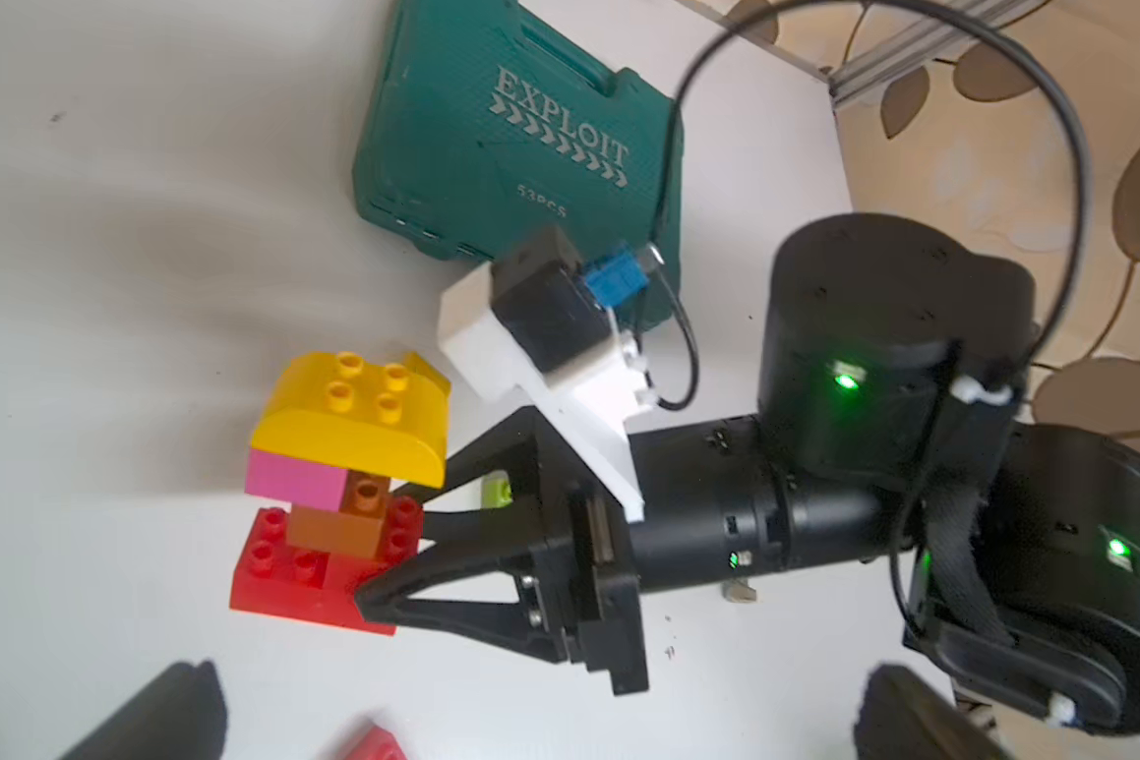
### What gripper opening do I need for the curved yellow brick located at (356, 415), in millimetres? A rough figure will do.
37 mm

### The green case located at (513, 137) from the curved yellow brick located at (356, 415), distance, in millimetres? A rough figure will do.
246 mm

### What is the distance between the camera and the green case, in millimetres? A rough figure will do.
426 mm

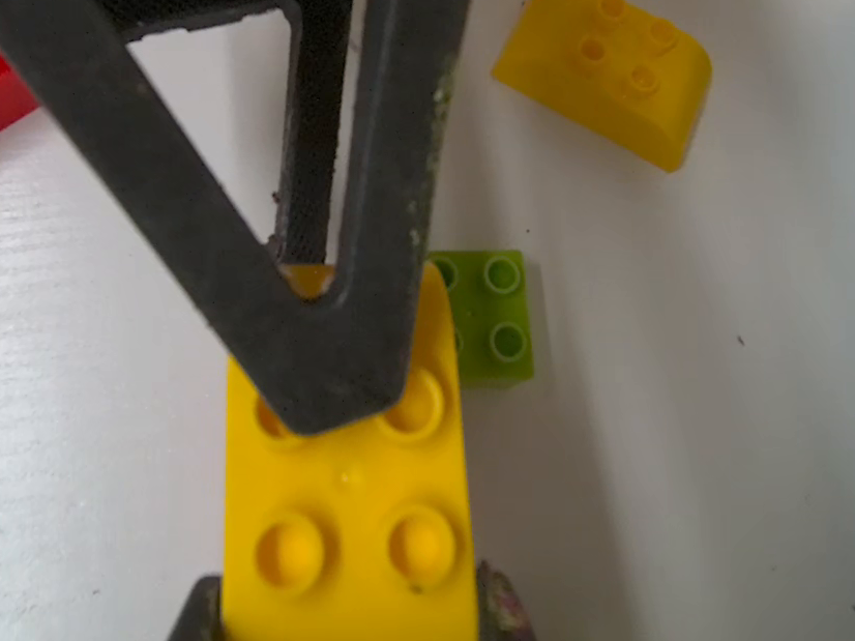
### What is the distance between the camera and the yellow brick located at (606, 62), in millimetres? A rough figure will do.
199 mm

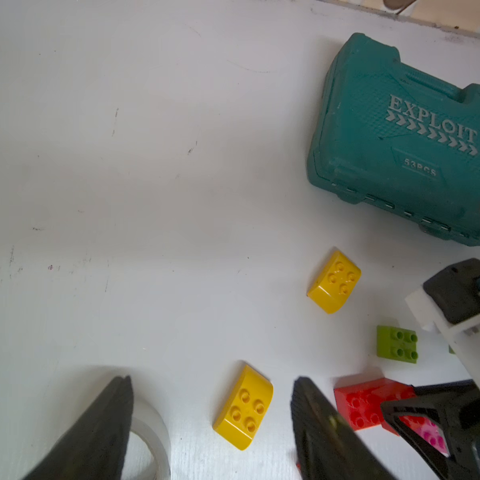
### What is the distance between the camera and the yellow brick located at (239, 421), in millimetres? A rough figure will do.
241 mm

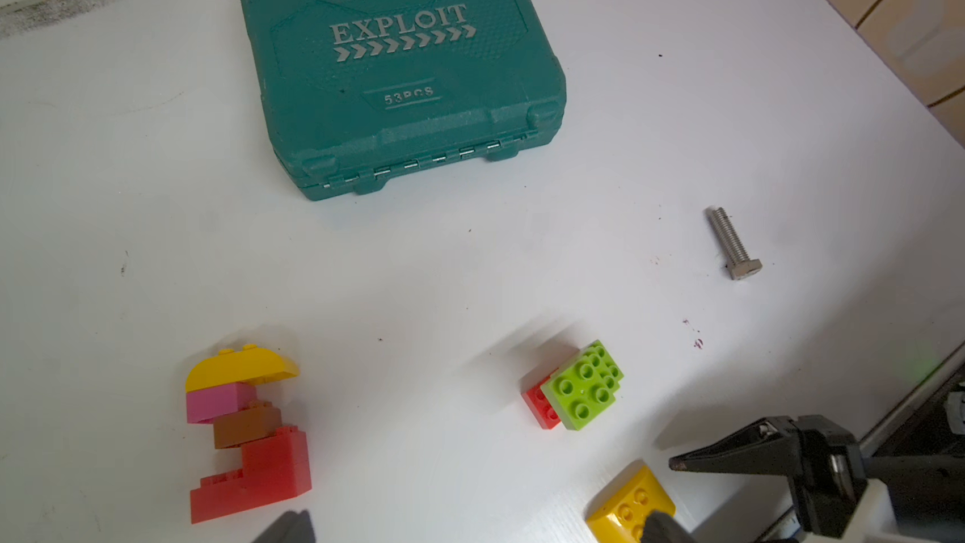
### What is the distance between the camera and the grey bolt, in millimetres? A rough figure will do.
331 mm

